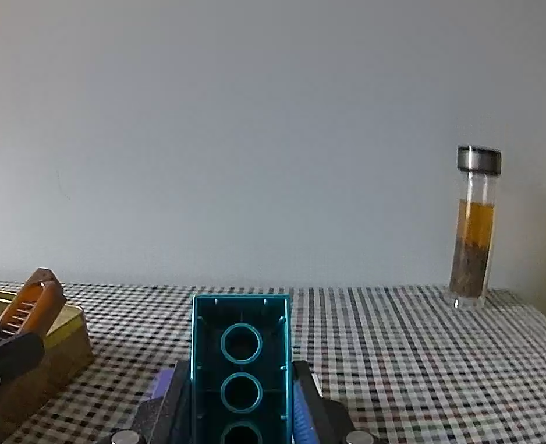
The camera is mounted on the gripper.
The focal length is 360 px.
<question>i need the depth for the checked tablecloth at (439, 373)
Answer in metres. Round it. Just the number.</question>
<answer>0.26</answer>
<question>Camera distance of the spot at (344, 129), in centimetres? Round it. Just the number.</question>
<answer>42</answer>
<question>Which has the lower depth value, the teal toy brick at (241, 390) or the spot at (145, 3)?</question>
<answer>teal toy brick at (241, 390)</answer>
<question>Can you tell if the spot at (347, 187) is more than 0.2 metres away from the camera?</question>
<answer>yep</answer>
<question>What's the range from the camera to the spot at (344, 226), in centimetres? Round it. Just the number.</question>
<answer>44</answer>
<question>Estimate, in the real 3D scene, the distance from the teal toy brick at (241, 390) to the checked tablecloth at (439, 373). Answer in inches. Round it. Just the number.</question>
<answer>9</answer>
